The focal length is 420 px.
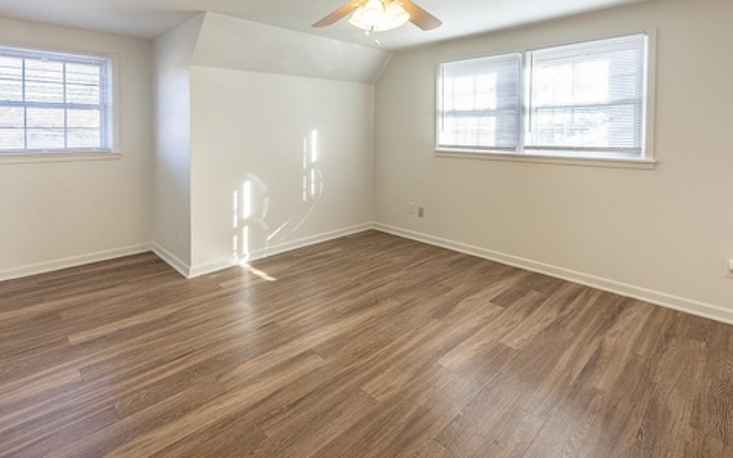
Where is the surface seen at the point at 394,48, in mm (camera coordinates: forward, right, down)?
(4795, 324, -2125)

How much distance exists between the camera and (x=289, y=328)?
2.97m

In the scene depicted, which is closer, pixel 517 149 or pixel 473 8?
pixel 473 8

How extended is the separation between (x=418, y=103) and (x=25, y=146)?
3995 mm

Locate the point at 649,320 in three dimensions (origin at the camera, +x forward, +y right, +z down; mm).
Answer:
(3058, 2068, 664)

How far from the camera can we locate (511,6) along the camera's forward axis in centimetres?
321

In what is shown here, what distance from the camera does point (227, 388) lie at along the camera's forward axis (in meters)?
2.30

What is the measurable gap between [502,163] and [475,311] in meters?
1.75

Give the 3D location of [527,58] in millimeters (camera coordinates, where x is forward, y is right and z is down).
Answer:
(3920, 1548, -1641)

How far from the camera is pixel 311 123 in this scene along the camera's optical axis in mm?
4870

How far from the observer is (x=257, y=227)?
4533mm

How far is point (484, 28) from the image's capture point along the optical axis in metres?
3.86

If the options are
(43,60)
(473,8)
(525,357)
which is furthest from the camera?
(43,60)

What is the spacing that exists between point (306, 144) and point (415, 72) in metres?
1.56

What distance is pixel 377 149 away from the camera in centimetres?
559

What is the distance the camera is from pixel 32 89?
3.84m

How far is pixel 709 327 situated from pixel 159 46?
537cm

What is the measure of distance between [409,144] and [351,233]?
54.4 inches

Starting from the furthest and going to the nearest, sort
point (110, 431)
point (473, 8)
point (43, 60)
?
point (43, 60) → point (473, 8) → point (110, 431)

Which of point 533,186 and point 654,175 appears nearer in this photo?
point 654,175

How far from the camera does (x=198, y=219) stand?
4011mm

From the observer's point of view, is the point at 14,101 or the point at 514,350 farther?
the point at 14,101

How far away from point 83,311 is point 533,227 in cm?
392
